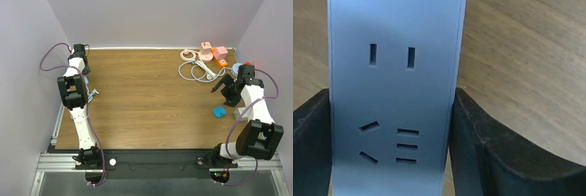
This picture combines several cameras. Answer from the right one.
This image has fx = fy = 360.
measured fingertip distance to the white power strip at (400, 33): 0.041 metres
